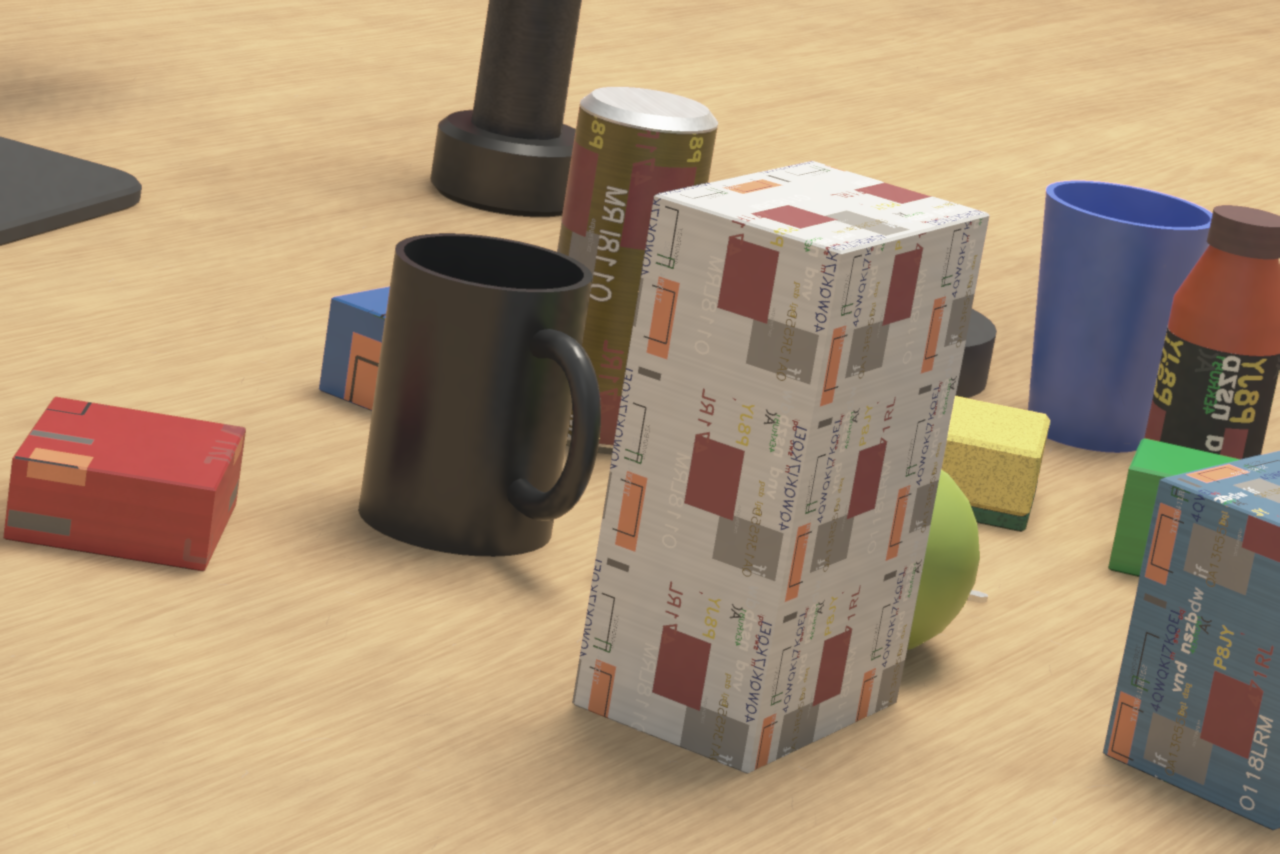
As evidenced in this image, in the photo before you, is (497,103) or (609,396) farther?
(497,103)

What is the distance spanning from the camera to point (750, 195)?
1113 mm

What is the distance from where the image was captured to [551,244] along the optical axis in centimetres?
168.7

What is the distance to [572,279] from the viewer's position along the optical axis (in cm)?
128.4

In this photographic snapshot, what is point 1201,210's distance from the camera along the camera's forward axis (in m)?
1.510

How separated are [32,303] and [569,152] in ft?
1.128

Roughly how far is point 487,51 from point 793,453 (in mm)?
677

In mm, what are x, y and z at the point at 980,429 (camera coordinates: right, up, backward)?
(130, -1, -1393)

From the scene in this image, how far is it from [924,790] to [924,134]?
3.177 ft

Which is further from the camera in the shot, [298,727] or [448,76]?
[448,76]

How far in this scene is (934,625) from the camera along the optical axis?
1.212 metres

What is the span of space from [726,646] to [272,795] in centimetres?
15.2

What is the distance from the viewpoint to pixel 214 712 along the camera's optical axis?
1.095 meters

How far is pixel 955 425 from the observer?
1393 mm

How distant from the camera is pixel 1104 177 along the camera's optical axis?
201.5 cm

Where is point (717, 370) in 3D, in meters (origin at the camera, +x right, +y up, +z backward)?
(0.023, 0.017, -1.095)

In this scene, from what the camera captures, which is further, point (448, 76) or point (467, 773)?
point (448, 76)
